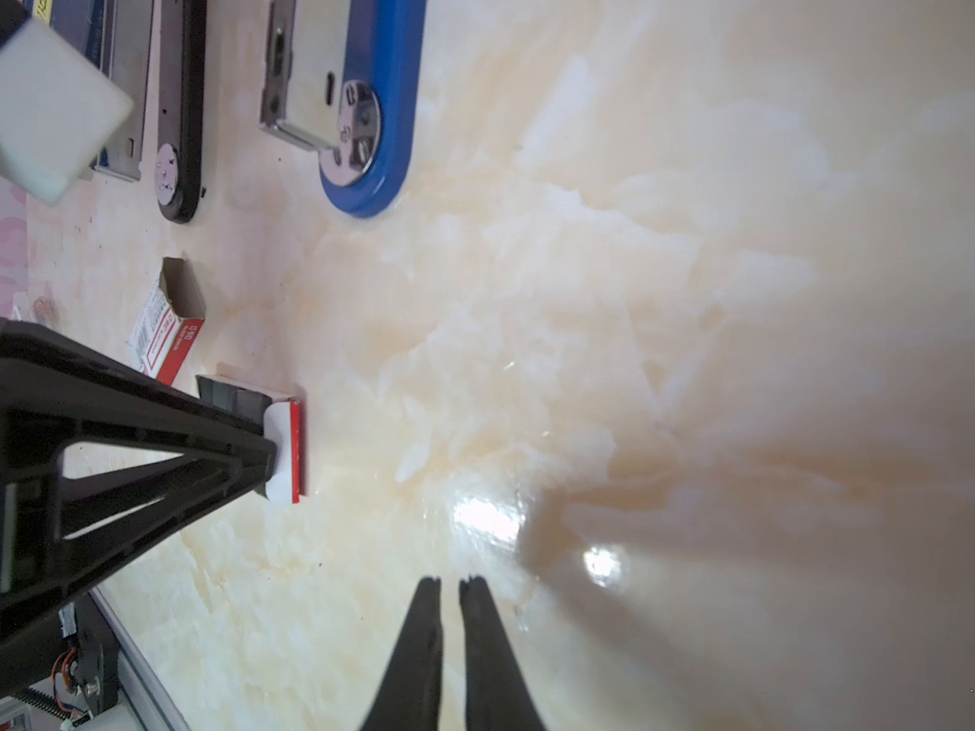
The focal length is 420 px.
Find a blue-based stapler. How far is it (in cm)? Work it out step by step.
Position in the image: (343, 41)
Edge pixels: (262, 94), (415, 107)
Span in the image = sqrt((415 - 262)^2 + (107 - 94)^2) = 154 px
True span: about 4.2 cm
Depth = focal length * true span / span in the image = 420 * 4.2 / 154 = 11.5 cm
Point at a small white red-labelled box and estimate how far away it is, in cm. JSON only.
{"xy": [170, 321], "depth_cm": 21.1}
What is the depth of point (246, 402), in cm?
17.3
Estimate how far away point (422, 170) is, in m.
0.123
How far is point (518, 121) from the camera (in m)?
0.104
